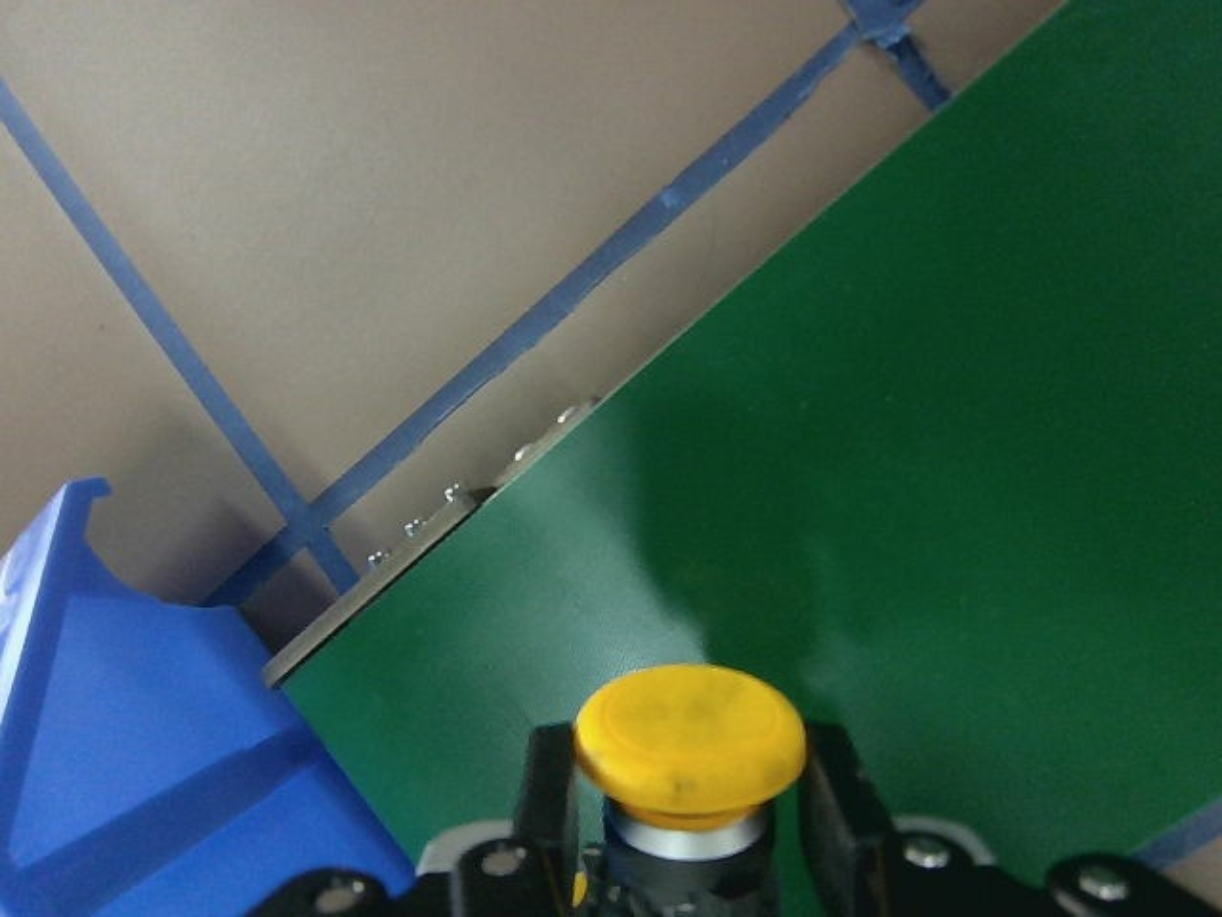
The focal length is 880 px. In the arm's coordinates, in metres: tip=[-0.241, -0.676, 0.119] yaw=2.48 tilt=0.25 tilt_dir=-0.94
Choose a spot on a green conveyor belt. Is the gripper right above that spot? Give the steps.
Green conveyor belt: at (909, 488)
Spot straight below the gripper: (684, 778)
Offset right in the image ≈ 0.043 m
Offset up in the image ≈ 0.050 m
Image right, in the arm's axes = (cos(yaw), sin(yaw)) = (cos(2.48), sin(2.48)) = (-0.789, 0.614)
Image up, in the arm's axes = (-sin(yaw), cos(yaw)) = (-0.614, -0.789)
Move = offset right * image right + offset up * image up = 0.043 * (-0.789, 0.614) + 0.050 * (-0.614, -0.789) = (-0.065, -0.013) m
Target = tip + move = (-0.241, -0.676) + (-0.065, -0.013) = (-0.306, -0.689) m
Length of the move = sqrt((-0.065)^2 + (-0.013)^2) = 0.066 m
Lined up (within 0.02 m)? 0.066 >= 0.02, so no
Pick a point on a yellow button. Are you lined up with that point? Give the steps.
Yellow button: at (690, 746)
Spot straight below the gripper: (684, 778)
Offset right in the image ≈ 0.005 m
Offset up in the image ≈ 0.014 m
Image right, in the arm's axes = (cos(yaw), sin(yaw)) = (cos(2.48), sin(2.48)) = (-0.789, 0.614)
Image up, in the arm's axes = (-sin(yaw), cos(yaw)) = (-0.614, -0.789)
Move = offset right * image right + offset up * image up = 0.005 * (-0.789, 0.614) + 0.014 * (-0.614, -0.789) = (-0.013, -0.008) m
Target = tip + move = (-0.241, -0.676) + (-0.013, -0.008) = (-0.254, -0.684) m
Length of the move = sqrt((-0.013)^2 + (-0.008)^2) = 0.015 m
Lined up (within 0.02 m)? 0.015 < 0.02, so yes
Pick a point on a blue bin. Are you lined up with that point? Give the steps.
Blue bin: at (167, 788)
Spot straight below the gripper: (684, 778)
Offset right in the image ≈ -0.136 m
Offset up in the image ≈ -0.025 m
Image right, in the arm's axes = (cos(yaw), sin(yaw)) = (cos(2.48), sin(2.48)) = (-0.789, 0.614)
Image up, in the arm's axes = (-sin(yaw), cos(yaw)) = (-0.614, -0.789)
Move = offset right * image right + offset up * image up = -0.136 * (-0.789, 0.614) + (-0.025) * (-0.614, -0.789) = (0.123, -0.064) m
Target = tip + move = (-0.241, -0.676) + (0.123, -0.064) = (-0.118, -0.740) m
Length of the move = sqrt(0.123^2 + (-0.064)^2) = 0.139 m
Lined up (within 0.02 m)? 0.139 >= 0.02, so no
